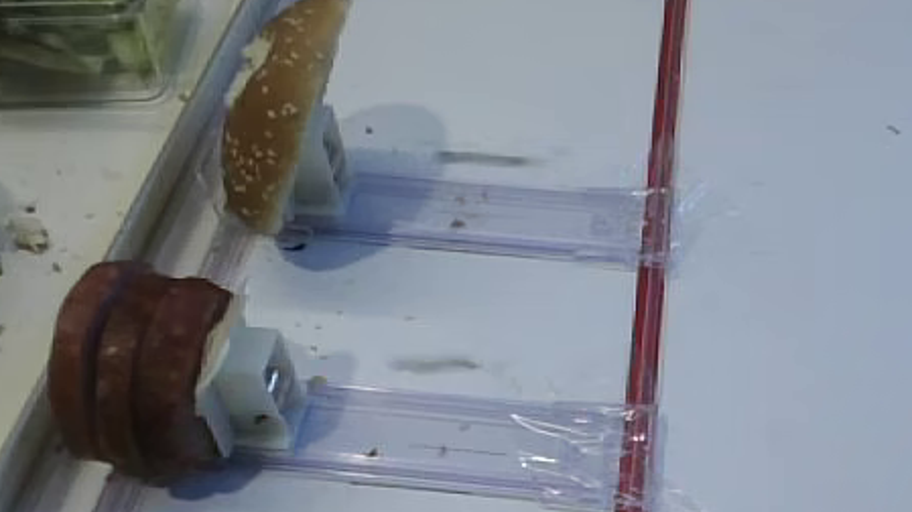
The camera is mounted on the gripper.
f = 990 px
(1) Longest side of the patties at (x=135, y=368) — how long, in inches? Reply in plain English.
Solution: About 2.5 in, I think.
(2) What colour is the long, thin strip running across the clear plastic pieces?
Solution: The long, thin strip is red.
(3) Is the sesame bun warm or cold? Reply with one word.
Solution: Unknown
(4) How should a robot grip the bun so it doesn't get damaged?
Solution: Hold it gently with light, even pressure, because bread squashes and tears easily.
